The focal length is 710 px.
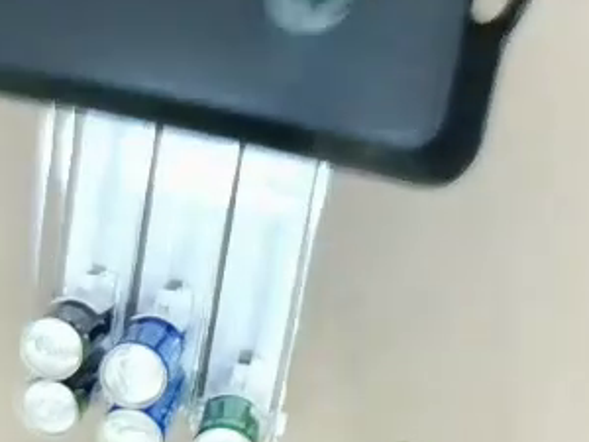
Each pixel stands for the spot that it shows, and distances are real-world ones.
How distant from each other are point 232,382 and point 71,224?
0.680ft

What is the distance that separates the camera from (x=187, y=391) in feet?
2.144

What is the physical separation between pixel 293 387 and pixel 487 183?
26.2 cm

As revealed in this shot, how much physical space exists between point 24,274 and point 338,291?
0.300 meters

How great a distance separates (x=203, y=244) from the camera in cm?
64.0

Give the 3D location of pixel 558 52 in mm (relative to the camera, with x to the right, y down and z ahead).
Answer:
(246, -155, 619)

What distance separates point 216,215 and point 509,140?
0.902ft

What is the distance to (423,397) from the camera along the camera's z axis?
0.663m

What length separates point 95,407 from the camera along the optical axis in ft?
2.189

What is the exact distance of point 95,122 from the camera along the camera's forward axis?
2.049ft

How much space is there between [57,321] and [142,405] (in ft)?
0.308

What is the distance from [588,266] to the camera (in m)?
0.646

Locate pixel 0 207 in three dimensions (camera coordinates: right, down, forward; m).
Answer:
(-0.280, -0.014, 0.642)

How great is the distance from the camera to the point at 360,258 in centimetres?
64.6

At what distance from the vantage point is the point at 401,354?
2.156 ft

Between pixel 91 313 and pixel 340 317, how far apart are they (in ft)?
0.742

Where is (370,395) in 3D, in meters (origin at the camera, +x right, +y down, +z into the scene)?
(0.074, 0.165, 0.663)

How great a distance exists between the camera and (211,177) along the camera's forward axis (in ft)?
2.074
